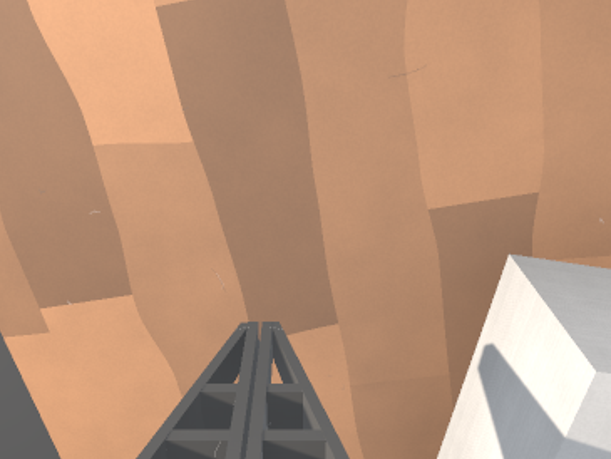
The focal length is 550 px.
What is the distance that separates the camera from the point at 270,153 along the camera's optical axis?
16.0 cm

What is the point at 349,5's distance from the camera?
14.3 centimetres

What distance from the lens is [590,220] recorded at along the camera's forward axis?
6.68 inches

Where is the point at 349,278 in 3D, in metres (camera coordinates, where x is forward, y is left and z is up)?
(0.178, -0.014, -0.016)

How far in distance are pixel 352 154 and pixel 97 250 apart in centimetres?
8.6

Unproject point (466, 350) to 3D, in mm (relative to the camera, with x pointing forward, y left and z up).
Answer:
(190, -55, -42)

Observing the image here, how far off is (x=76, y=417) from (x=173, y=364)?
46 millimetres

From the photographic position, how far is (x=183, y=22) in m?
0.145

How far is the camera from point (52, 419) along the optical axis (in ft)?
0.668

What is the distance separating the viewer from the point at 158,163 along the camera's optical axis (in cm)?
16.1

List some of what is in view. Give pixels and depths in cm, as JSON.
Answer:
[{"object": "block", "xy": [578, 412], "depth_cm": 12.9}]

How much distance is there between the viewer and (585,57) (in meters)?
0.149

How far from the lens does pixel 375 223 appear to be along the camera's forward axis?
0.170 meters
